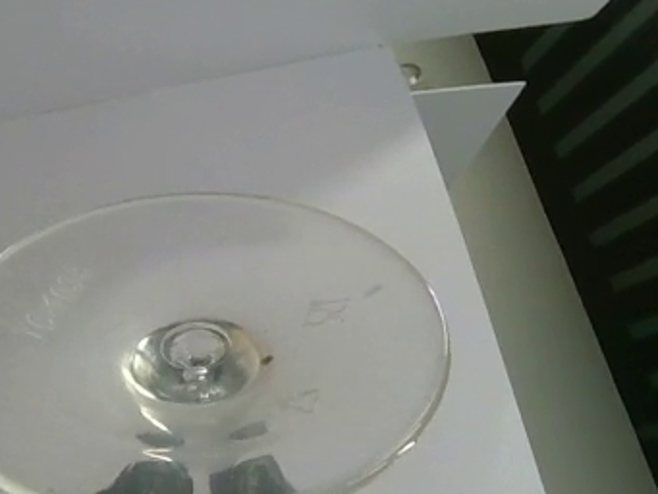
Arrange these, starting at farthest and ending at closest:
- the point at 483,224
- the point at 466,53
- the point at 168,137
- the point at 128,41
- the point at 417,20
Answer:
the point at 466,53
the point at 483,224
the point at 417,20
the point at 168,137
the point at 128,41

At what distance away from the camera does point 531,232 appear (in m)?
2.52

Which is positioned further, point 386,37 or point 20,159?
point 386,37

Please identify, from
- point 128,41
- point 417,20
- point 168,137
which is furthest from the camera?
point 417,20

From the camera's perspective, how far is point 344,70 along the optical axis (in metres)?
0.88

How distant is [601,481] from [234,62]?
1.96 metres

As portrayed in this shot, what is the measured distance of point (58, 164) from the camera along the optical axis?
74.8 cm

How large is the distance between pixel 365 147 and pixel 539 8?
0.909 feet

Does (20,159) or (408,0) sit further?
(408,0)

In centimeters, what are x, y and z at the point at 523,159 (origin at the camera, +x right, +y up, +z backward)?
(64.2, 28.7, -260.8)

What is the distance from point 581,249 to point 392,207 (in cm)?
178.1

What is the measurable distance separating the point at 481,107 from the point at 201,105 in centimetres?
55.8

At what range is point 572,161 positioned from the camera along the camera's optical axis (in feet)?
7.94

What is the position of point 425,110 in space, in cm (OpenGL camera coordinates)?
(14.1, 20.1, -116.5)

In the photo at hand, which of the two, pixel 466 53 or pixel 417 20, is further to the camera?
pixel 466 53

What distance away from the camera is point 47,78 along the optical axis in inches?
27.66

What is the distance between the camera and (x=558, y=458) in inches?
88.94

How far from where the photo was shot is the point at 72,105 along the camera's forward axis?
2.495ft

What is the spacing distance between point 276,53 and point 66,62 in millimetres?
226

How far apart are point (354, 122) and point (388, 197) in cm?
9.4

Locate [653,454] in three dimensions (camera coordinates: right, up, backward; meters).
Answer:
(0.985, -0.635, -2.338)

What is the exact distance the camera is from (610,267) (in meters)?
2.35

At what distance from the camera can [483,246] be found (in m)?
2.44
